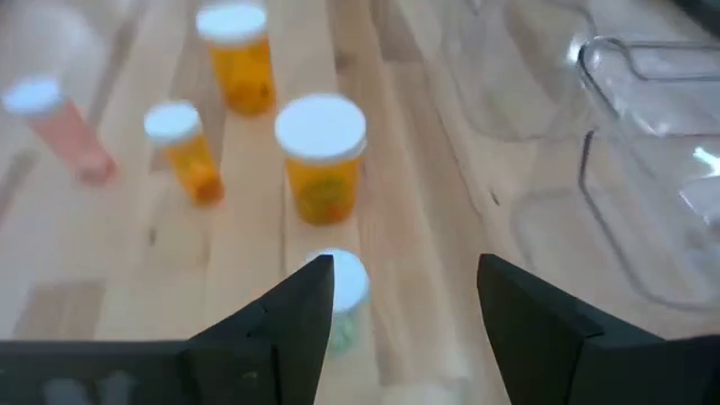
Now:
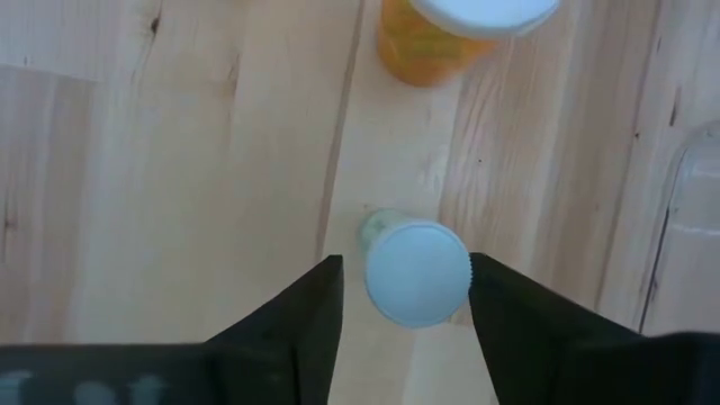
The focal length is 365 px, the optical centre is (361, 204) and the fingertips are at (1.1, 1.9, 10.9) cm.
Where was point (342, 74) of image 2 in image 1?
[279, 234]
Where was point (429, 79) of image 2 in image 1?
[332, 212]
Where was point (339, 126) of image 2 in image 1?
[283, 265]
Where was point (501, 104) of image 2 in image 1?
[385, 221]
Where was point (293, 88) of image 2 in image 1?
[247, 250]
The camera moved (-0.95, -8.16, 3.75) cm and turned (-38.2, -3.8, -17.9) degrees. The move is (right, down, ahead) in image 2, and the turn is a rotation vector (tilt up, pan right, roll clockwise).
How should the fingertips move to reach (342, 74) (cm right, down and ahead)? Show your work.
Match in image 1: (279, 234)
Lens distortion: small
With the camera's turn undone = (279, 234) rotated by (38.2, 3.8, 17.9) degrees = (328, -63)
Disparity in y = -63 - 74 = -137 px
Pixels from centre = -63 - 204 = -267 px
Depth = (focal length · move down - pixels from centre · move ahead) / disparity = (365 · (-8.16) - (-267) · 3.75) / (-137) = (-2978.4 - (-1001.25)) / (-137) = -1977.15 / (-137) = 14.4 cm
Right of the camera = (x - centre x) · depth / focal length = (342 - 361) · 14.4 / 365 = -0.7 cm
Down from the camera = (y - centre y) · depth / focal length = (74 - 204) · 14.4 / 365 = -5.1 cm
From the fingertips = (right, down, depth) - fingertips = (-0.7, -5.1, 14.4) - (1.1, 1.9, 10.9) = (-1.8, -7.0, 3.5) cm
Between the fingers? no
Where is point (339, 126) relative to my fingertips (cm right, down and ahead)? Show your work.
Match in image 1: (283, 265)
Lens distortion: small
With the camera's turn undone = (283, 265) rotated by (38.2, 3.8, 17.9) degrees = (325, -20)
Disparity in y = -20 - 126 = -146 px
Pixels from centre = -20 - 204 = -224 px
Depth = (focal length · move down - pixels from centre · move ahead) / disparity = (365 · (-8.16) - (-224) · 3.75) / (-146) = (-2978.4 - (-840)) / (-146) = -2138.4 / (-146) = 14.6 cm
Right of the camera = (x - centre x) · depth / focal length = (339 - 361) · 14.6 / 365 = -0.9 cm
Down from the camera = (y - centre y) · depth / focal length = (126 - 204) · 14.6 / 365 = -3.1 cm
From the fingertips = (right, down, depth) - fingertips = (-0.9, -3.1, 14.6) - (1.1, 1.9, 10.9) = (-2.0, -5.0, 3.7) cm
Between the fingers? no
